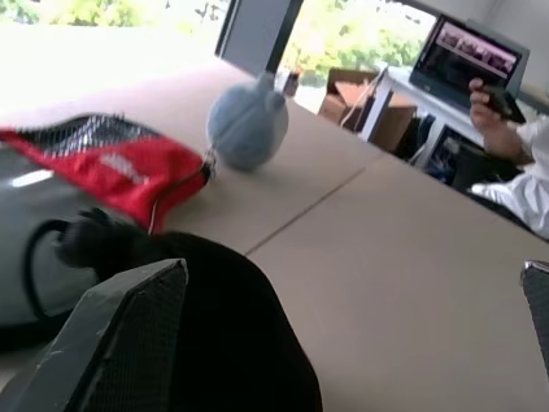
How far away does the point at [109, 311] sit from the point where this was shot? 73 mm
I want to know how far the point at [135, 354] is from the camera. 74 mm
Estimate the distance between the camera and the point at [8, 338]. 236 mm
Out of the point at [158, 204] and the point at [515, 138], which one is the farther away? the point at [515, 138]
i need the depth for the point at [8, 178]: 336 mm
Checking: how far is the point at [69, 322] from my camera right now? 72 mm
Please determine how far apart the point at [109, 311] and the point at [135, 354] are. 7 mm
